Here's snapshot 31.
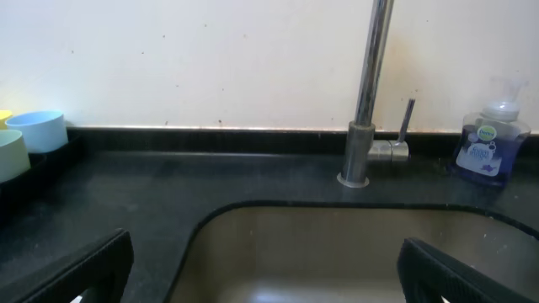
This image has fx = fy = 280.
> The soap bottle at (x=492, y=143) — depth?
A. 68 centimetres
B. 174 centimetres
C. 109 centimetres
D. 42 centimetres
D
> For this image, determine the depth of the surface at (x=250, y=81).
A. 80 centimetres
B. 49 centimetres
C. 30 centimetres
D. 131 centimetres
B
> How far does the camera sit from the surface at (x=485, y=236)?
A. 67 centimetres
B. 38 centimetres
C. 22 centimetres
B
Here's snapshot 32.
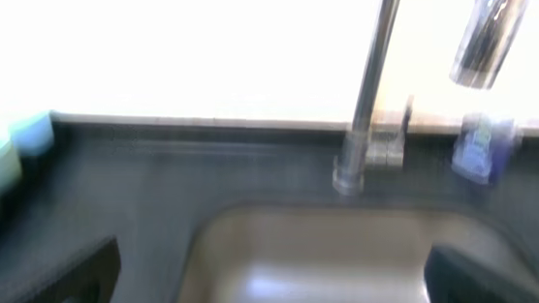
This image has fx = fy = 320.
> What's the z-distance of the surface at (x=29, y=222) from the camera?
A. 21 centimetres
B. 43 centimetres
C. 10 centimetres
B
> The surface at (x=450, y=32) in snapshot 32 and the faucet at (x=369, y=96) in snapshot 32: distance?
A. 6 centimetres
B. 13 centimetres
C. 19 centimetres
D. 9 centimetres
C
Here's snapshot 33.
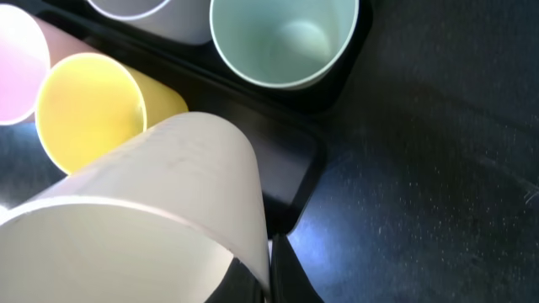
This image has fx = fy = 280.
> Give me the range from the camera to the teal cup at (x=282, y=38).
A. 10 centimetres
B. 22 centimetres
B
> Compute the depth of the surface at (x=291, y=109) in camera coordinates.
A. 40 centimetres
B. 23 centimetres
B
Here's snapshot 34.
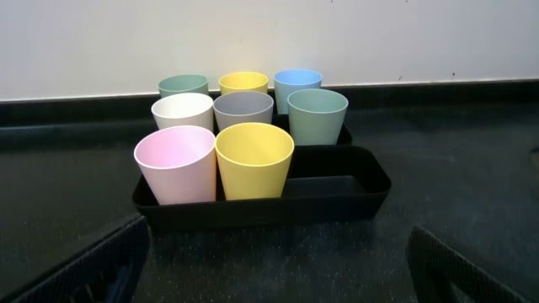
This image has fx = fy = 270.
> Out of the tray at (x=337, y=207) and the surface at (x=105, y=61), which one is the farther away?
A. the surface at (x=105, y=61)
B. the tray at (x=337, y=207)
A
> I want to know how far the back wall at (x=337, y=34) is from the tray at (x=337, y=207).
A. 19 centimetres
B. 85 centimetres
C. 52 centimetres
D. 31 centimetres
D
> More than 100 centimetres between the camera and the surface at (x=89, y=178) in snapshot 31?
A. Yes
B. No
B
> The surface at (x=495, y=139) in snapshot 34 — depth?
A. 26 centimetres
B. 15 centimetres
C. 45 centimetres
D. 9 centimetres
C
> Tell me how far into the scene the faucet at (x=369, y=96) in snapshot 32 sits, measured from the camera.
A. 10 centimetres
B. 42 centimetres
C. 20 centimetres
B
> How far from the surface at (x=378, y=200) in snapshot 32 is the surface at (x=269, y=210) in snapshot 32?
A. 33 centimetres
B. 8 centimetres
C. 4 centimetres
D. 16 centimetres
D
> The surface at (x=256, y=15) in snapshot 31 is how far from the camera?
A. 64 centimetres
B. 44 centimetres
B
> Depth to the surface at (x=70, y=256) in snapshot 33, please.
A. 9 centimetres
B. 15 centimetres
A
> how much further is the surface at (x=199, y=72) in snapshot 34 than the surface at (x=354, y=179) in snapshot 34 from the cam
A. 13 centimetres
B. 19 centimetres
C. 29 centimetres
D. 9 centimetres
A
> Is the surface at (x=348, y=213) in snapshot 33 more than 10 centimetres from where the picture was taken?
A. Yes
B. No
A
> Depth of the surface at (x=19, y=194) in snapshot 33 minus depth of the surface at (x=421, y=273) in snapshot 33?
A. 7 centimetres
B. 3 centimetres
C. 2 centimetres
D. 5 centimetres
A
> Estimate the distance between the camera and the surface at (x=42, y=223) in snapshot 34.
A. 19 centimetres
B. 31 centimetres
B
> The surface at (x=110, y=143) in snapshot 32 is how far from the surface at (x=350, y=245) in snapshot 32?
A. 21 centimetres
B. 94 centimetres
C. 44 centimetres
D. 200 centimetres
C
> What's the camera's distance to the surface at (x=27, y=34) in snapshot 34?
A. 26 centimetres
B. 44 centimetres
B
